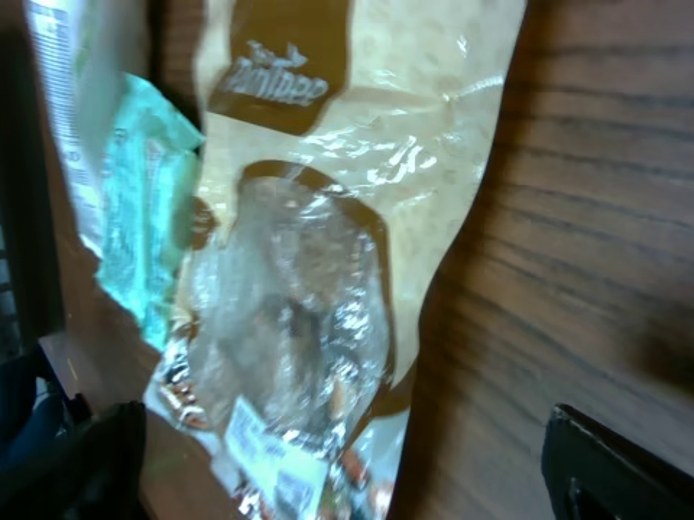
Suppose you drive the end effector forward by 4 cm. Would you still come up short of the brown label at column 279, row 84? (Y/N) Y
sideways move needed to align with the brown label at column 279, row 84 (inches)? left: 0.7 in
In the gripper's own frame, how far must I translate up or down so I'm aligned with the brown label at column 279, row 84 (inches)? up: 2.4 in
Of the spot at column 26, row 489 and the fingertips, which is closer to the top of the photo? the fingertips
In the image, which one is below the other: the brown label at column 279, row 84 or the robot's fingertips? the robot's fingertips
